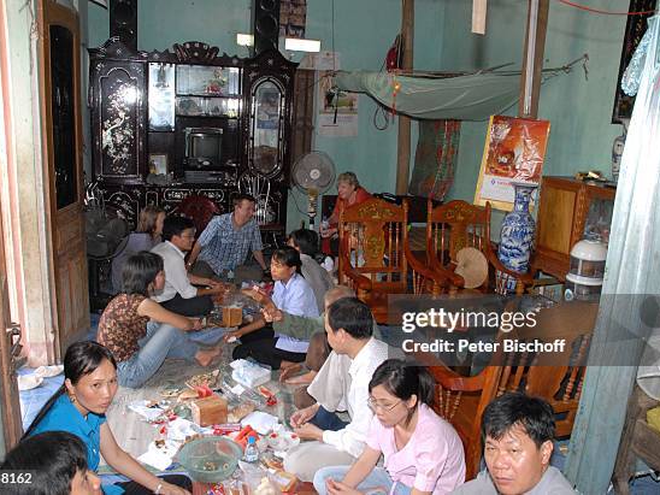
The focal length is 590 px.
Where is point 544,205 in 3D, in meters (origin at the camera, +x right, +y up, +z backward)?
(1.72, 0.34, -4.71)

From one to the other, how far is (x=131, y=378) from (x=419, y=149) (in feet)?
18.2

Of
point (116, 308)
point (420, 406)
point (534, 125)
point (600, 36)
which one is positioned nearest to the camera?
point (420, 406)

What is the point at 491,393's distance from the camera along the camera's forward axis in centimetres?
248

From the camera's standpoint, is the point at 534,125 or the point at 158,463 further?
the point at 534,125

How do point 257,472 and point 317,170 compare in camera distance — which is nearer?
point 257,472

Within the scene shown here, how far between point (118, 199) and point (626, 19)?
5.44 m

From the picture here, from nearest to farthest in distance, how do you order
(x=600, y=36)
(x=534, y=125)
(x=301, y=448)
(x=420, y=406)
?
1. (x=420, y=406)
2. (x=301, y=448)
3. (x=534, y=125)
4. (x=600, y=36)

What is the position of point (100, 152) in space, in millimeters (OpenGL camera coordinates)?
(-2652, 1100, -6724)

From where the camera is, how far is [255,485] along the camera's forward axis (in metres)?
2.68

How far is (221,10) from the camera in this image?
289 inches

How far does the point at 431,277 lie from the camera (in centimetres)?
415

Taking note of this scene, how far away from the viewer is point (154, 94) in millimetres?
6920

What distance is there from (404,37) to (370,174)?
1.86 metres

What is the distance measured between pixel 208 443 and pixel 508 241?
2.65 meters

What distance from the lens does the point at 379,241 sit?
15.4 ft

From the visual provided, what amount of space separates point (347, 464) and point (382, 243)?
7.47ft

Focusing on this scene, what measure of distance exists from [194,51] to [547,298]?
195 inches

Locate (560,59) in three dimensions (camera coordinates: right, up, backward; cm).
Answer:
(221, 180, -563)

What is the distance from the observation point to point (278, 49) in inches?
296

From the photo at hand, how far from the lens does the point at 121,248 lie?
490 centimetres

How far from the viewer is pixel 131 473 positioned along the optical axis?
2340 millimetres

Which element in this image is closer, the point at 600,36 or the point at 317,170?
the point at 600,36
